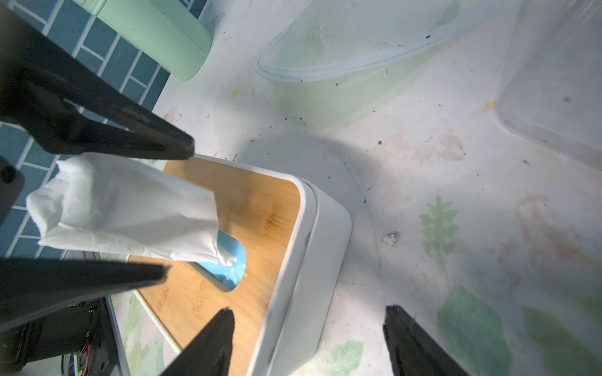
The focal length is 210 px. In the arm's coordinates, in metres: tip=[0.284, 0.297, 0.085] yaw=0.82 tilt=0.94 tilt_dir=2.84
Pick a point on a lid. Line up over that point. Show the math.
Lid: pixel (261, 201)
Where the gripper would land: (356, 302)
Error right in the image: about -0.029 m
Error up in the image: about 0.055 m
Image right, in the arm's axes = (cos(yaw), sin(yaw)) = (cos(0.82), sin(0.82)) = (0.682, 0.731)
Image up, in the arm's axes = (-sin(yaw), cos(yaw)) = (-0.731, 0.682)
Move = error right * image right + error up * image up = -0.029 * (0.682, 0.731) + 0.055 * (-0.731, 0.682) = (-0.060, 0.016) m
Goal = tip + move = (0.284, 0.297) + (-0.060, 0.016) = (0.224, 0.313) m
Distance to move = sqrt((-0.060)^2 + 0.016^2) = 0.062 m
Lined up before moving (within 0.02 m)? 0.062 >= 0.02, so no
